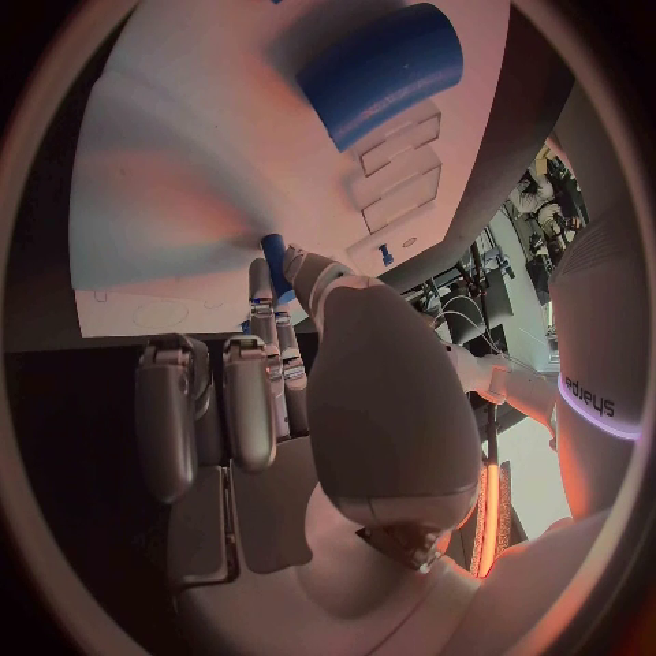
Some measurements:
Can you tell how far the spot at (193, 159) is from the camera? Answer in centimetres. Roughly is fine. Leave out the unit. 6
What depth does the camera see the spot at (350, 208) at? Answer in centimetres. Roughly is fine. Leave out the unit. 15
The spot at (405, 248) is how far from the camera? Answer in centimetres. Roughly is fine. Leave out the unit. 25
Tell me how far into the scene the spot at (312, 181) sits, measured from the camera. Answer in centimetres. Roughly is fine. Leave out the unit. 11
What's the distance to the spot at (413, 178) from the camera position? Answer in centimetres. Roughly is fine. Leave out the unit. 10
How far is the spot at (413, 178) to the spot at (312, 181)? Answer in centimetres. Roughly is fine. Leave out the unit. 7
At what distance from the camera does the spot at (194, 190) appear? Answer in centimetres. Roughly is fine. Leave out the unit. 8
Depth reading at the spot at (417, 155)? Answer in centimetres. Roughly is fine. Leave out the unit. 9
